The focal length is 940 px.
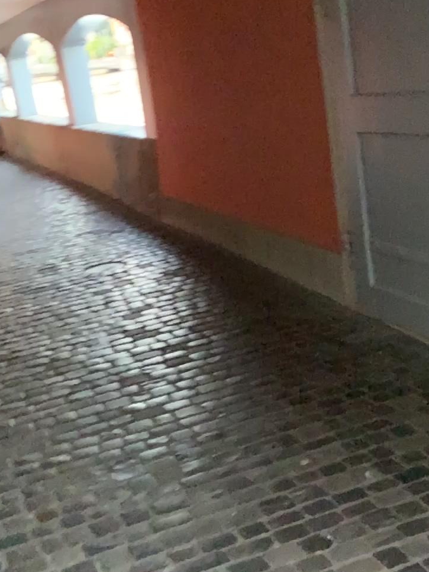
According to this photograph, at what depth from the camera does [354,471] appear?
9.72 feet

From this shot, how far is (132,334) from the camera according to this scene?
460cm

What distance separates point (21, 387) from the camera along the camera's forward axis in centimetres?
409

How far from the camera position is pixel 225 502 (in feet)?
9.43

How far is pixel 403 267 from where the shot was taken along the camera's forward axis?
406 cm

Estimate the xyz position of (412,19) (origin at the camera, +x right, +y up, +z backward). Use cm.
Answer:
(76, 102, -355)

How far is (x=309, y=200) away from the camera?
479 cm

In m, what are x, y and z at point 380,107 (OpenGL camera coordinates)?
(0.70, 0.75, -3.92)

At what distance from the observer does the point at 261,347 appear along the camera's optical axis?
13.8 ft

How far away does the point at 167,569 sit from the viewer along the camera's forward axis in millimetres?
2561

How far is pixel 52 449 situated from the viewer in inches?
135

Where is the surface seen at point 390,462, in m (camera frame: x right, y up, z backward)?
(0.56, -0.56, -2.99)
